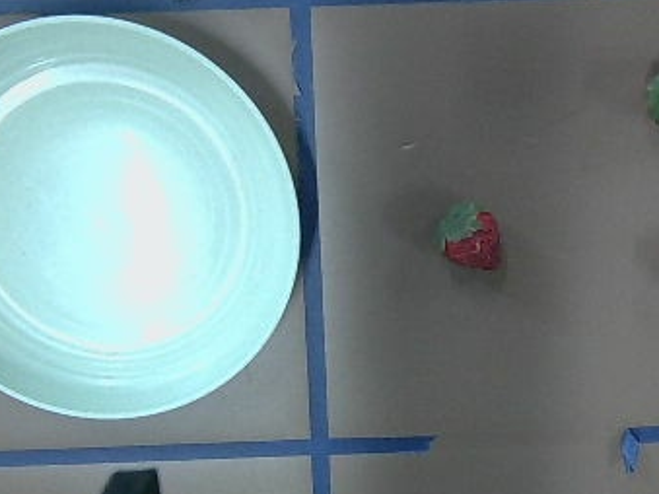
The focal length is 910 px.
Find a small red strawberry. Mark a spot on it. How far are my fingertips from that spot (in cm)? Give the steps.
Where the fingertips would meet: at (433, 491), depth ~ 15.9 cm
Small red strawberry: at (465, 230), depth ~ 45.9 cm
Forward = object depth - fingertip depth = 45.9 - 15.9 = 30.0 cm
Right of the fingertips ~ 3.8 cm
Down from the fingertips ~ -5.9 cm
Straight-line distance = sqrt(forward**2 + right**2 + down**2) = sqrt(30.0**2 + 3.8**2 + (-5.9)**2) = 30.8 cm
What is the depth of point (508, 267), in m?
0.47
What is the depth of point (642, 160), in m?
0.46
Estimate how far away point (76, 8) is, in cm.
43.2
